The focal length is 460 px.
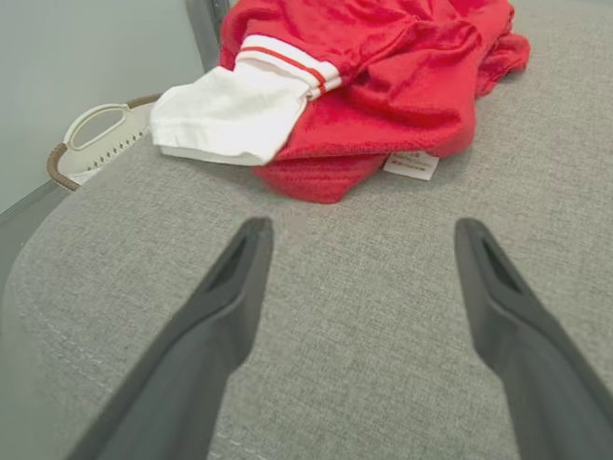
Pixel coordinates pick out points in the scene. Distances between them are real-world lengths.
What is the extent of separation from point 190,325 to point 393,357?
118 millimetres

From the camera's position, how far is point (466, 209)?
0.212 metres

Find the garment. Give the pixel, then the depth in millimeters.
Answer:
(369,46), 227 millimeters

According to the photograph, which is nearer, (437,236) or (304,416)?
(304,416)

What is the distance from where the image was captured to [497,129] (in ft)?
0.809

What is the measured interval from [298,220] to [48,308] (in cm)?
12.0

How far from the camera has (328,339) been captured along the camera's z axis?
0.184m

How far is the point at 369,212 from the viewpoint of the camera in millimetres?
219

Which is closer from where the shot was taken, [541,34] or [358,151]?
[358,151]

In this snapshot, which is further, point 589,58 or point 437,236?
point 589,58

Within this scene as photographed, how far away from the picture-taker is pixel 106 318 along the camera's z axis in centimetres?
20.7

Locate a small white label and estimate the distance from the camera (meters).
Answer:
(411, 164), 0.232 meters

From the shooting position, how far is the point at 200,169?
25.5cm

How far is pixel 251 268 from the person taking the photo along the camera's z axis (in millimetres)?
88

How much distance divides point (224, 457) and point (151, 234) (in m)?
0.111

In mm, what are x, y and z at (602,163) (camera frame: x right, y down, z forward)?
(155, -35, 220)

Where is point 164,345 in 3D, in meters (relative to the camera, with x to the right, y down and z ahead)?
(-0.021, 0.017, 0.072)

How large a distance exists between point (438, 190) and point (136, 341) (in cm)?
15.5

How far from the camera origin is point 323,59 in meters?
0.226
